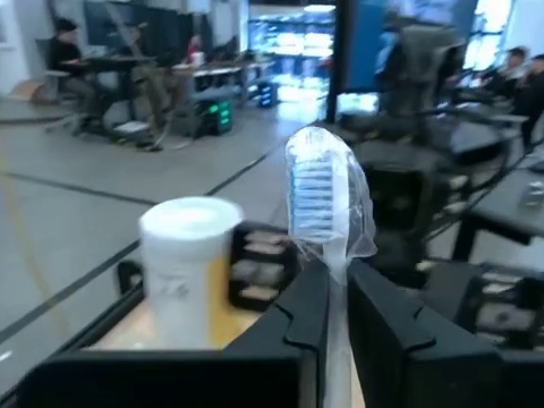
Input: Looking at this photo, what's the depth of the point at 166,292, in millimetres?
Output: 379 millimetres
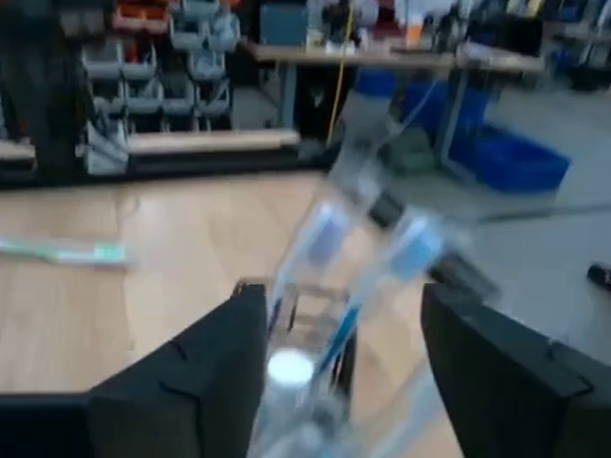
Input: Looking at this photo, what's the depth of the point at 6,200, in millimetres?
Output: 538 millimetres
